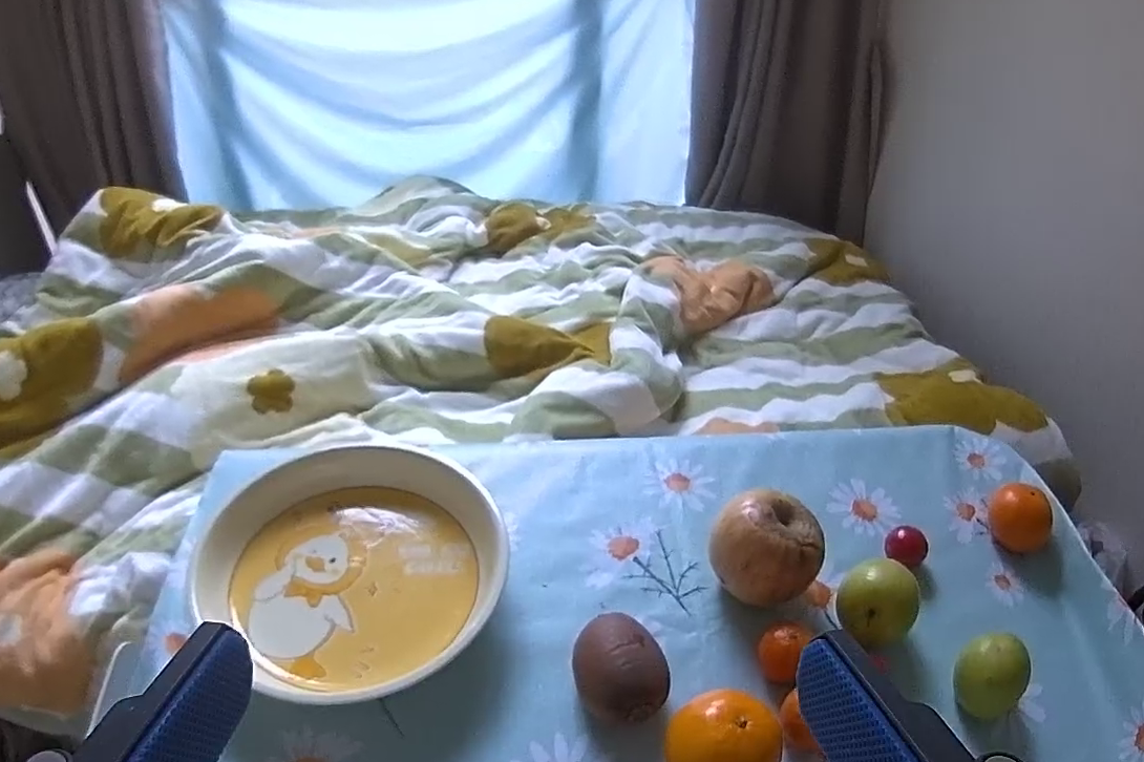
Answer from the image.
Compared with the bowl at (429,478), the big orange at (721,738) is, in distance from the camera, closer.
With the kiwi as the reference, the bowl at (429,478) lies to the left in the picture.
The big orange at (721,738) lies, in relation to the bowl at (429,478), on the right side of it in the image.
